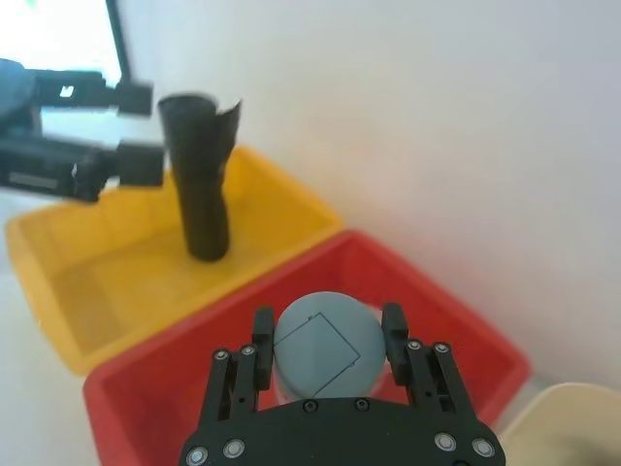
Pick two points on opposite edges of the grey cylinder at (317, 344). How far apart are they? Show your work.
True span: about 4.5 cm
Opposite edges: (274, 348), (384, 340)
Span in the image = sqrt((384 - 274)^2 + (348 - 340)^2) = 110 px
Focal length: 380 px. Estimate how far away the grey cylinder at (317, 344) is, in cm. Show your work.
Distance = focal length * true span / span in the image = 380 * 4.5 / 110 = 15.5 cm
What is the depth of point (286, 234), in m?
0.403
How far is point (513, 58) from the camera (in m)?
0.275
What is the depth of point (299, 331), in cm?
15.9
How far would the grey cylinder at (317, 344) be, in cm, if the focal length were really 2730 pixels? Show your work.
Distance = focal length * true span / span in the image = 2730 * 4.5 / 110 = 111.7 cm
